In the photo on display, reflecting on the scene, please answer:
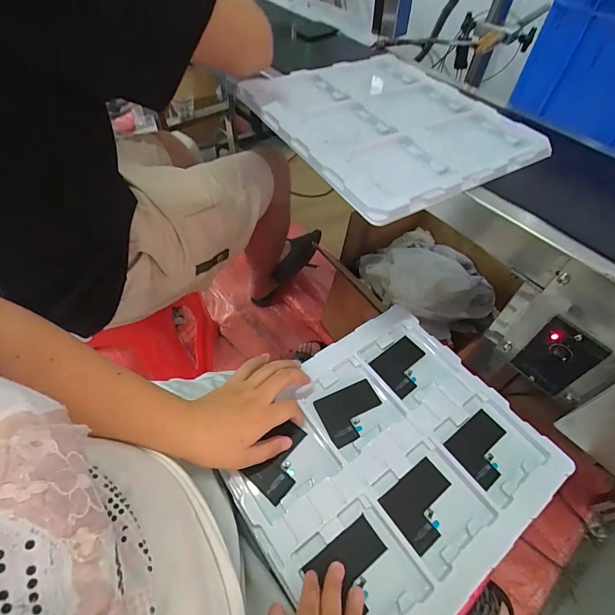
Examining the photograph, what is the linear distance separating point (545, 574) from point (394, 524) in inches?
28.01

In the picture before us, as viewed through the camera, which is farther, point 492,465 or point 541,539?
point 541,539

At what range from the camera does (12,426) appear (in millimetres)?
164

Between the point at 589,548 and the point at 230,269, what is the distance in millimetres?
1231

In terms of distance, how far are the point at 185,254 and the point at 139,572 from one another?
0.467 metres

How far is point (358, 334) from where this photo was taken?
0.501m

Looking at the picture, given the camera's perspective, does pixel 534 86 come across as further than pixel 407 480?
Yes

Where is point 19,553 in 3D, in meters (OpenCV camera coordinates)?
(-0.118, 0.101, 0.152)

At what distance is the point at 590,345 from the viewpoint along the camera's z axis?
372mm

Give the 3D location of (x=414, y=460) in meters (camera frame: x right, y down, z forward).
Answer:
(0.119, 0.170, 0.410)

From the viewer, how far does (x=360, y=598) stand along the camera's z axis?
1.070ft

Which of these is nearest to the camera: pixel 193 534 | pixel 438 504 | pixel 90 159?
pixel 193 534

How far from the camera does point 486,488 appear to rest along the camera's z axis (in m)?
0.395

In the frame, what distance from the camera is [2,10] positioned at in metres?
0.351

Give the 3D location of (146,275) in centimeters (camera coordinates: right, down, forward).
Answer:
(-24.4, -4.9, 56.0)

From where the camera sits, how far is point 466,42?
2.385 feet

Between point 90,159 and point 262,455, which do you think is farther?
point 90,159

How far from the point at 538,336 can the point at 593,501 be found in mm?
761

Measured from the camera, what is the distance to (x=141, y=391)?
332 mm

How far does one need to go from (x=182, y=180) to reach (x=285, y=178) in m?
0.251

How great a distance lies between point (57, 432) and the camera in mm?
180

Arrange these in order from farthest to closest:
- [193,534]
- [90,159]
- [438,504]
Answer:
[90,159]
[438,504]
[193,534]

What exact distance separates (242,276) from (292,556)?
3.414 ft
